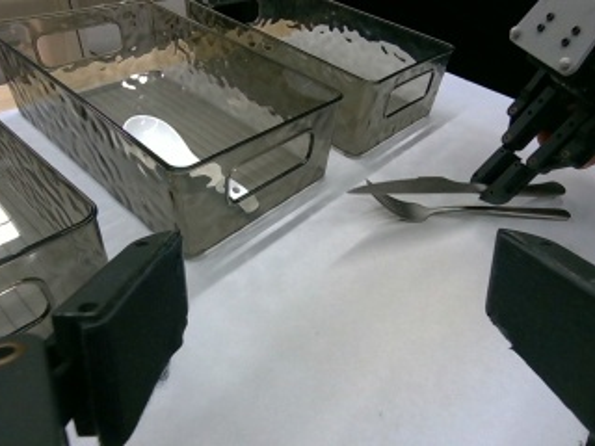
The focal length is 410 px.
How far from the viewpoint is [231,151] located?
0.237 metres

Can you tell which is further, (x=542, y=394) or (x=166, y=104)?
(x=166, y=104)

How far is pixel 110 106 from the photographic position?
398 millimetres

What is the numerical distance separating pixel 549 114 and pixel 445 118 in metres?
0.172

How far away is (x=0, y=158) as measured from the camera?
0.277 metres

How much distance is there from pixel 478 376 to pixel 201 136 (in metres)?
0.297

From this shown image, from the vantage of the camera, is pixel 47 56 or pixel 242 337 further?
pixel 47 56

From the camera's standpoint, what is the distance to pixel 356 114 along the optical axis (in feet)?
1.152

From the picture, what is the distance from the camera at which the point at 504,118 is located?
1.572ft

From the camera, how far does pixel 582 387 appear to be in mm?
66

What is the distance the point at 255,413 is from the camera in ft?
0.672

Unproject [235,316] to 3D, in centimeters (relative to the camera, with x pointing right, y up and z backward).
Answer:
(-3.7, -5.7, -24.4)

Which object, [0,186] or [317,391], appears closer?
[317,391]

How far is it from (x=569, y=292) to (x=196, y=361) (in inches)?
7.71

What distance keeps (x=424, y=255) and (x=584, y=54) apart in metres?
0.157

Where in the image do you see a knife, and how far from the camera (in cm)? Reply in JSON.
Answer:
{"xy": [419, 183], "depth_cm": 32.7}

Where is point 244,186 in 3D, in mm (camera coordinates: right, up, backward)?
(-43, 29, -328)

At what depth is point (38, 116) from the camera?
13.47 inches
